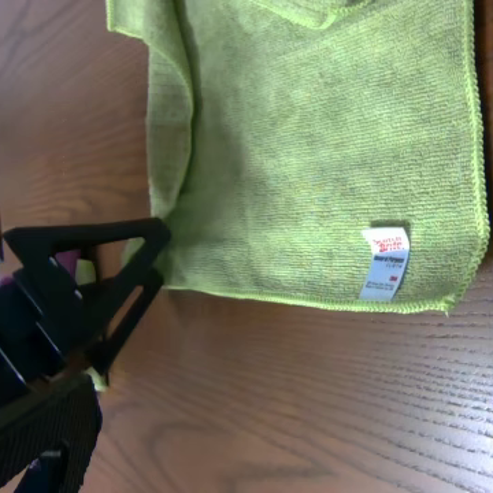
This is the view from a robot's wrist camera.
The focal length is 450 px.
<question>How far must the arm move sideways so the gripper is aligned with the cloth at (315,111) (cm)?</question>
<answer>right by 0.4</answer>
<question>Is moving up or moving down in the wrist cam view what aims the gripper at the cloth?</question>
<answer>up</answer>
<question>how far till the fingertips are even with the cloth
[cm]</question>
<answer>17.5</answer>
